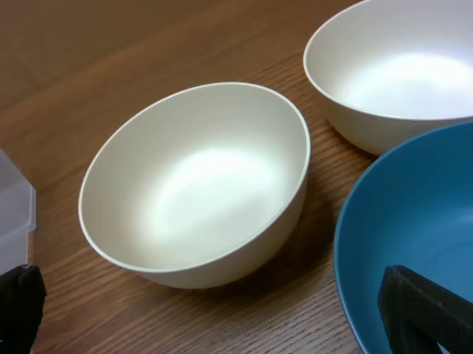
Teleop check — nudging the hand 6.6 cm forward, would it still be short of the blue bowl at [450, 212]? Yes.
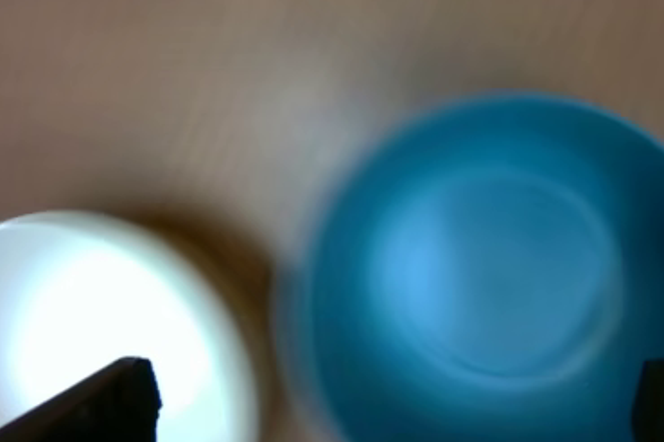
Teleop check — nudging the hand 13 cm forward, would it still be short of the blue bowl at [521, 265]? Yes.
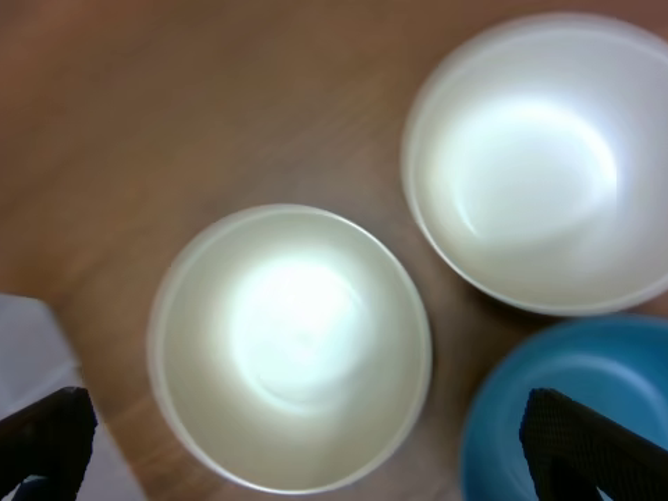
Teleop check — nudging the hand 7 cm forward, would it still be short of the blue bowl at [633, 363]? Yes.
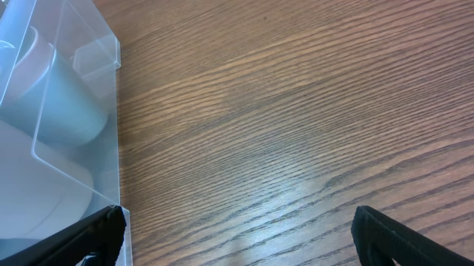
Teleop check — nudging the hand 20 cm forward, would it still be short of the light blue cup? No.
